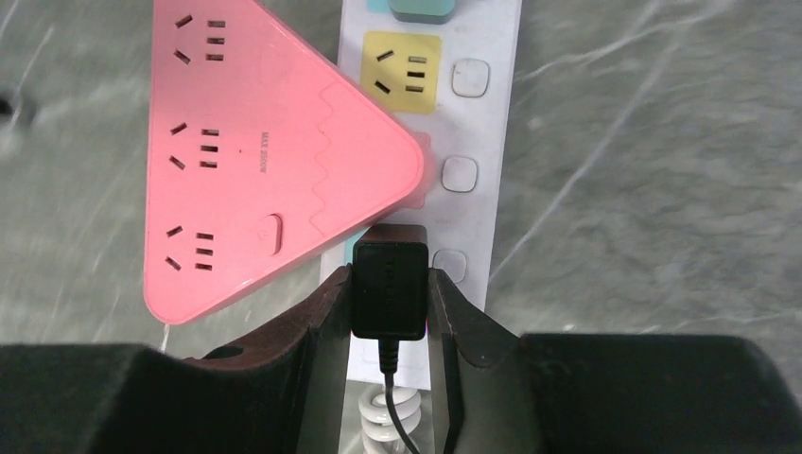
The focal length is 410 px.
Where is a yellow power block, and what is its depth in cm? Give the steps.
Position in the image: (402, 56)
Edge pixels: (362, 69), (437, 75)
Size in pixels = sqrt((437 - 362)^2 + (75 - 69)^2) = 75 px
True size ≈ 3.3 cm
Distance = focal length * true size / size in pixels = 410 * 3.3 / 75 = 18.0 cm
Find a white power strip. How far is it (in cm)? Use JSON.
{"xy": [463, 125], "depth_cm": 17.8}
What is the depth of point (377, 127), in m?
0.150
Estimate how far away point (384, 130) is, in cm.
15.0
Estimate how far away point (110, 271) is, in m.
0.231
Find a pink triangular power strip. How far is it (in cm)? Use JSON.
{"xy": [285, 163], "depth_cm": 15.7}
